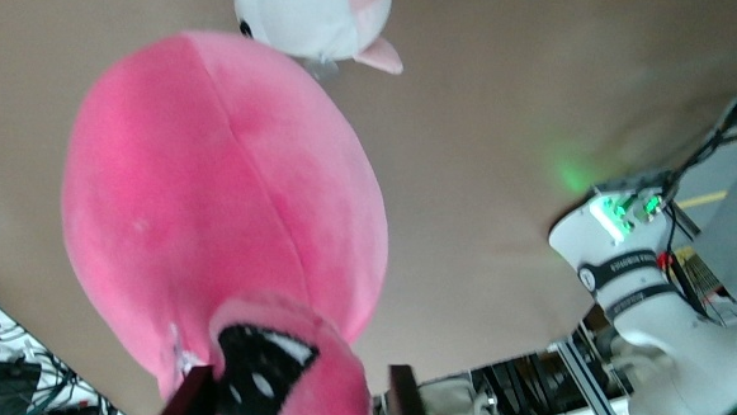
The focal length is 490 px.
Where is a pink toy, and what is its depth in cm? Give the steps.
Location: (225, 227)
Opposite edges: (133, 355), (373, 174)
Apparent span = sqrt((373 - 133)**2 + (355 - 174)**2) = 301 px
Real span ~ 11.5 cm
Distance from the camera = focal length * real span / apparent span = 490 * 11.5 / 301 = 18.7 cm
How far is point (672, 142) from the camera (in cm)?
83.9
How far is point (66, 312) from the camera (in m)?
0.78
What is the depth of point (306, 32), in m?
0.35
